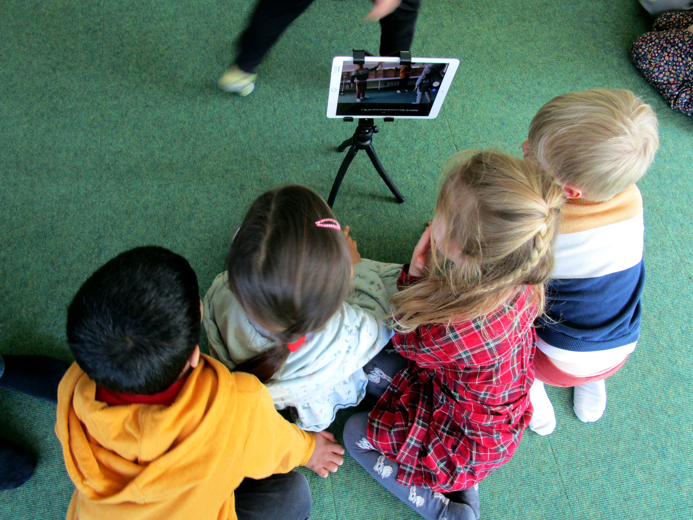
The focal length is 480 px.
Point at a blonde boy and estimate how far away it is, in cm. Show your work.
Location: (592, 244)
Opposite edges: (581, 419), (603, 89)
Apparent span = sqrt((603 - 581)**2 + (419 - 89)**2) = 331 px
Physical span ~ 55.7 cm
Distance from the camera = focal length * physical span / apparent span = 480 * 55.7 / 331 = 80.8 cm
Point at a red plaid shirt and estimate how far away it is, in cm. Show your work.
Location: (457, 398)
Opposite edges: (405, 484), (525, 288)
Apparent span = sqrt((525 - 405)**2 + (484 - 288)**2) = 230 px
Physical span ~ 40.5 cm
Distance from the camera = focal length * physical span / apparent span = 480 * 40.5 / 230 = 84.5 cm
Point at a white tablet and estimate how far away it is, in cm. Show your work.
Location: (389, 87)
Opposite edges: (330, 91), (452, 81)
Apparent span = sqrt((452 - 330)**2 + (91 - 81)**2) = 122 px
Physical span ~ 22.1 cm
Distance from the camera = focal length * physical span / apparent span = 480 * 22.1 / 122 = 87.0 cm
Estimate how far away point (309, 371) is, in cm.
75.5
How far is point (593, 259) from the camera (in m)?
0.791
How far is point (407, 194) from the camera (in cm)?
124.2
